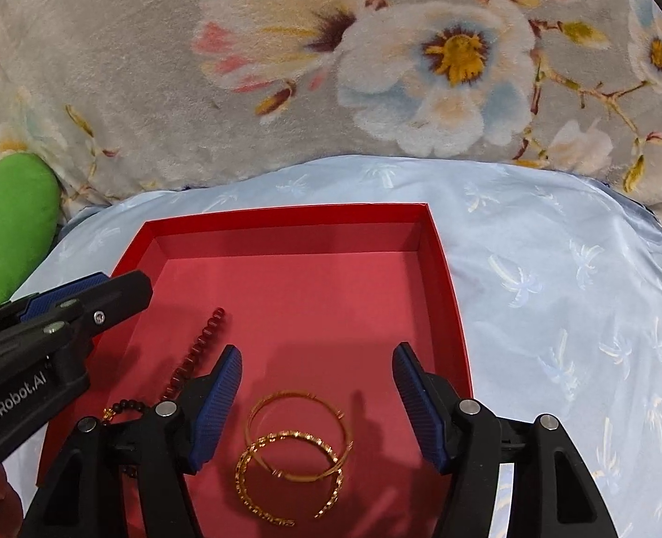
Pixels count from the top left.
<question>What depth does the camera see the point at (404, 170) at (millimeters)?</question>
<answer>275 mm.</answer>
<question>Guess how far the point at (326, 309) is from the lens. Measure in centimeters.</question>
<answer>20.4 cm.</answer>
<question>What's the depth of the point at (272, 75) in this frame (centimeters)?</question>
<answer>24.7 cm.</answer>
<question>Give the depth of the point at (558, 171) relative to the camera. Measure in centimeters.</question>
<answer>29.3 cm.</answer>
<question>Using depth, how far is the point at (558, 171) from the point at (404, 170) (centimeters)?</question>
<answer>24.2 cm.</answer>
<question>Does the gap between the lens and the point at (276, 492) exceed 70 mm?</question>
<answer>Yes.</answer>
